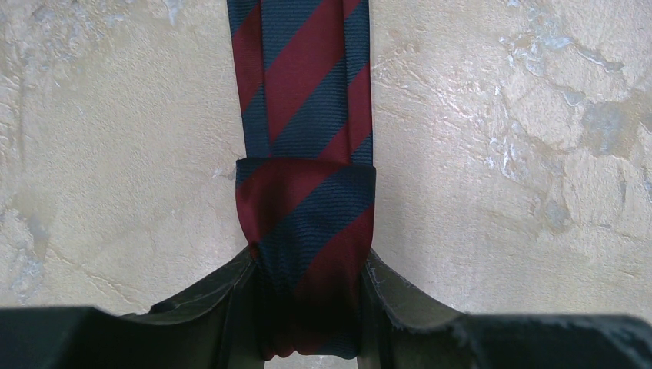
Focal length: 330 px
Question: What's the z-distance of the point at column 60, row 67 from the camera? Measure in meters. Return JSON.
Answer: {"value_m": 0.152}

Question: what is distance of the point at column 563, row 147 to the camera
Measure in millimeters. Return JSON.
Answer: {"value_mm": 151}

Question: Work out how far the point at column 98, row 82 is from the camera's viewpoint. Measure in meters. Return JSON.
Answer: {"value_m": 0.153}

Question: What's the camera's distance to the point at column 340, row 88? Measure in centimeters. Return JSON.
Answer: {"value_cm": 14.2}

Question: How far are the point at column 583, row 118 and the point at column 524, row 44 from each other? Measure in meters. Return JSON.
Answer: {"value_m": 0.043}

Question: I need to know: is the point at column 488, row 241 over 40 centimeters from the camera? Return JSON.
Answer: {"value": false}

